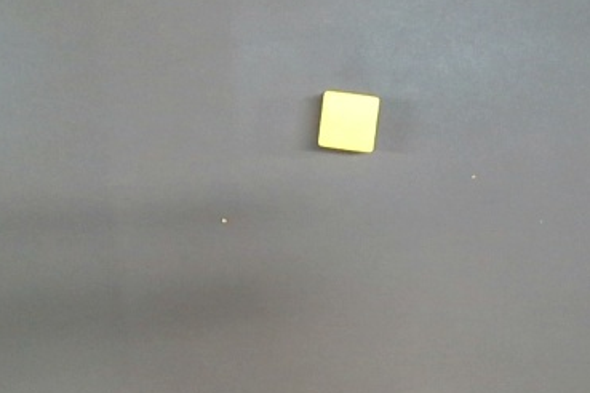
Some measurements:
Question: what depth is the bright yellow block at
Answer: 55.0 centimeters

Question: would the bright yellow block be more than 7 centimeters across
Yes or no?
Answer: No

